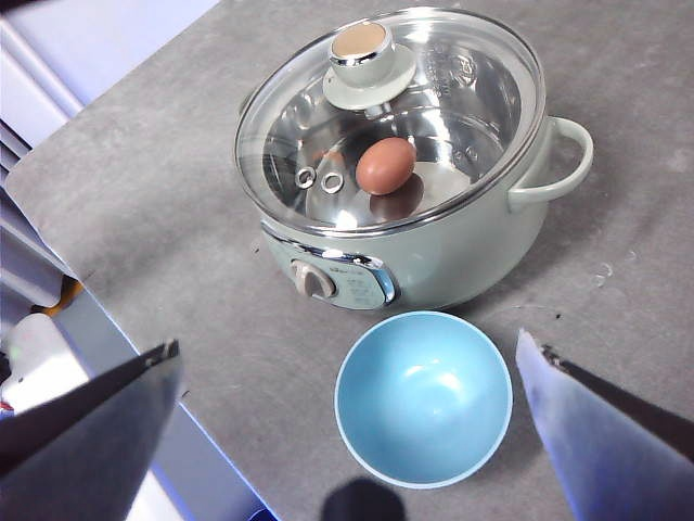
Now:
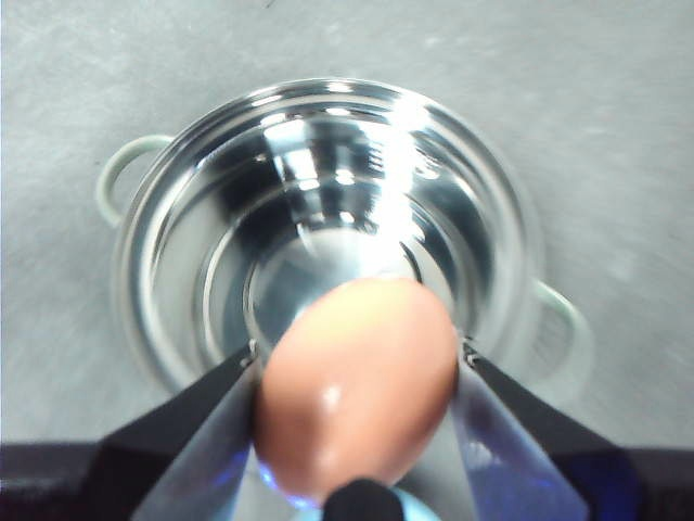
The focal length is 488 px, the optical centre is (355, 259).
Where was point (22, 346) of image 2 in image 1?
[183, 258]
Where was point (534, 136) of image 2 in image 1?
[590, 76]
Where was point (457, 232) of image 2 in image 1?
[498, 116]
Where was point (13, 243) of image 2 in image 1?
[183, 196]
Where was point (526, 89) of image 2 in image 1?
[582, 45]
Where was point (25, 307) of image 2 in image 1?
[187, 234]
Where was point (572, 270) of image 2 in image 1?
[628, 169]
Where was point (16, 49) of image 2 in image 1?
[194, 84]
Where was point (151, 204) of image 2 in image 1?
[267, 103]
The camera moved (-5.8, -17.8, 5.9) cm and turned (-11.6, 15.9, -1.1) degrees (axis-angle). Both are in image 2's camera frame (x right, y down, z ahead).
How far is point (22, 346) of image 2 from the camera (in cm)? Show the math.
In image 1: (183, 258)
Lens distortion: small
Without the rotation = (183, 258) rotated by (11.6, -15.9, 1.1) degrees = (3, 143)
Parallax in y = 143 - 346 = -203 px
Pixels from centre = 143 - 259 = -116 px
Depth = (focal length * move down - pixels from centre * move ahead) / parallax = (488 * (-17.8) - (-116) * 5.9) / (-203) = (-8686.4 - (-684.4)) / (-203) = -8002 / (-203) = 39.4 cm
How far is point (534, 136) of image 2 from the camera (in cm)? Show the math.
In image 1: (590, 76)
Lens distortion: small
Without the rotation = (590, 76) rotated by (11.6, -15.9, 1.1) degrees = (458, -20)
Parallax in y = -20 - 136 = -156 px
Pixels from centre = -20 - 259 = -279 px
Depth = (focal length * move down - pixels from centre * move ahead) / parallax = (488 * (-17.8) - (-279) * 5.9) / (-156) = (-8686.4 - (-1646.1)) / (-156) = -7040.3 / (-156) = 45.1 cm
